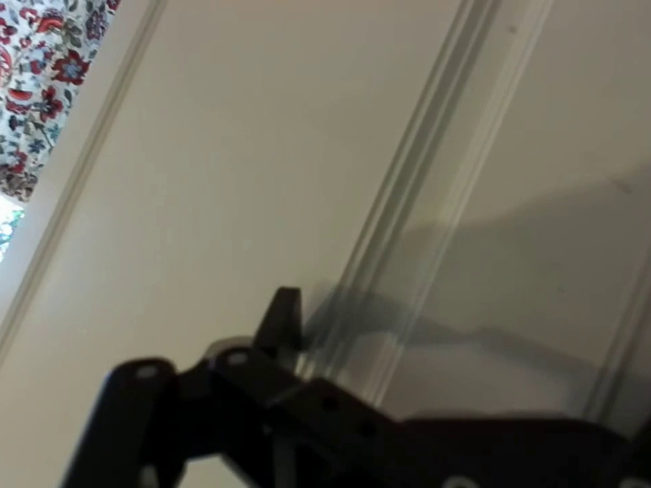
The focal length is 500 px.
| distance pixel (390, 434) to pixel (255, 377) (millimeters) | 36 |
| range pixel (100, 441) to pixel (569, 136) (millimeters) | 122 |
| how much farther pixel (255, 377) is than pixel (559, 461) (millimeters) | 23 |
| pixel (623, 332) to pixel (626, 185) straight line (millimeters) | 34 |
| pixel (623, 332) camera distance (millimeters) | 108 |
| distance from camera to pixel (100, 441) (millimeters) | 88 |
